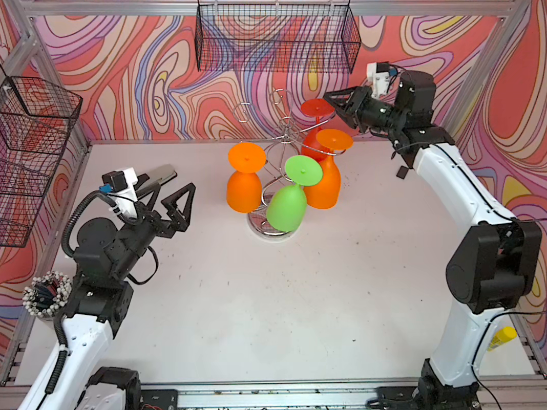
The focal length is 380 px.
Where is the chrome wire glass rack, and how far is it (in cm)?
(275, 108), 119.9 cm
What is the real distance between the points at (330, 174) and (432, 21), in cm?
53.3
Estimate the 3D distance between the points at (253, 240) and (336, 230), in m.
0.23
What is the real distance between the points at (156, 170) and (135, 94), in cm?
24.0
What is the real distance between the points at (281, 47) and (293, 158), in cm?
43.8
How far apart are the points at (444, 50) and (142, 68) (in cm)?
85.8
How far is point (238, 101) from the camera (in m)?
1.18
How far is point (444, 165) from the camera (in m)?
0.61
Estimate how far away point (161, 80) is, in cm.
111.3
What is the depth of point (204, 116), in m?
1.21
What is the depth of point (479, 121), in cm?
110.0
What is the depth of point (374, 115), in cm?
76.1
